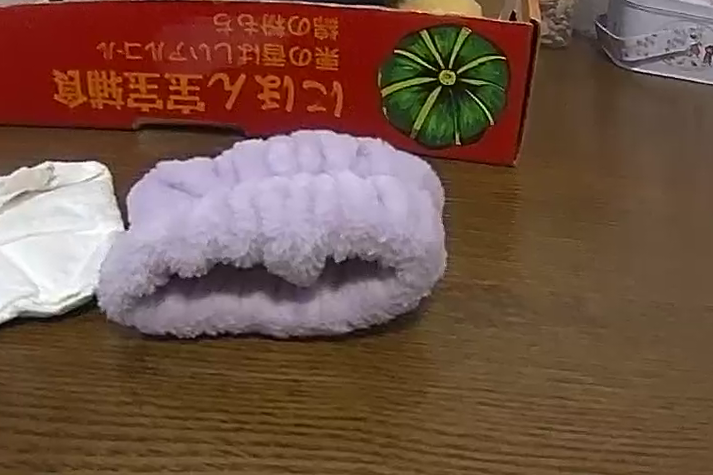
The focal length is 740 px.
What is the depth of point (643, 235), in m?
0.285
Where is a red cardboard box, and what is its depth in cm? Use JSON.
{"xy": [51, 42], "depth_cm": 34.1}
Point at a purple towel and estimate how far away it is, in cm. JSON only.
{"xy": [306, 232], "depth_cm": 19.1}
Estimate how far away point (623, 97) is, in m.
0.441
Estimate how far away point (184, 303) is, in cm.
21.1
